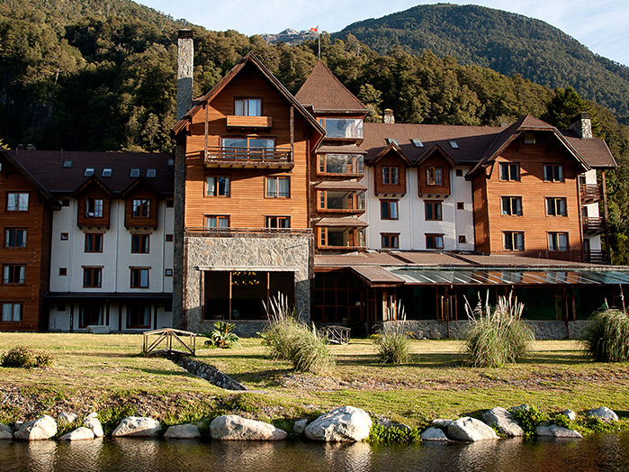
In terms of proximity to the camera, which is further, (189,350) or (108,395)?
(189,350)

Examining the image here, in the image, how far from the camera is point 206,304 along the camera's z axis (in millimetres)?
34611

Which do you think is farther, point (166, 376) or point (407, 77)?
point (407, 77)

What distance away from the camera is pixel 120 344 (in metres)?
23.6

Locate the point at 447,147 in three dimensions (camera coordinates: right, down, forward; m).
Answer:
(9.16, -6.16, 42.88)

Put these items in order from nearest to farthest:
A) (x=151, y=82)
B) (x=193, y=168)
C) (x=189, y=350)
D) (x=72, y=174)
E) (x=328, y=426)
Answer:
(x=328, y=426) < (x=189, y=350) < (x=193, y=168) < (x=72, y=174) < (x=151, y=82)

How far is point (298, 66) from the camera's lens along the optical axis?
71138mm

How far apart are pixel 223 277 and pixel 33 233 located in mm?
11905

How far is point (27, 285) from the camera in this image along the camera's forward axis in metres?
35.2

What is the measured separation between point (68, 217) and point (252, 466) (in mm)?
30603

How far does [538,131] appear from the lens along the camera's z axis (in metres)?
40.6

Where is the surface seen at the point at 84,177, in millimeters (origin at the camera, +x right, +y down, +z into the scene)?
(-15058, -3851, 38616)

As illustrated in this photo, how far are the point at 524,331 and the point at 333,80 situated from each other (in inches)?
976

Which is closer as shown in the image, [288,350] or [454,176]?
[288,350]

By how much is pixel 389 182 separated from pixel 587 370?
76.3 ft

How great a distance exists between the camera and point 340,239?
125ft

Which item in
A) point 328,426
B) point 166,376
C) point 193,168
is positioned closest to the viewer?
point 328,426

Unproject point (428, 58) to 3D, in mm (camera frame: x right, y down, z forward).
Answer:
(13409, -21004, 72589)

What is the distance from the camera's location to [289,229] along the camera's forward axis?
31.6m

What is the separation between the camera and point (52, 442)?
12.4 meters

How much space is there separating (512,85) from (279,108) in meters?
49.2

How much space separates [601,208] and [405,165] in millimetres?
14549

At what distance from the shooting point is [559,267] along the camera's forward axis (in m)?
34.6
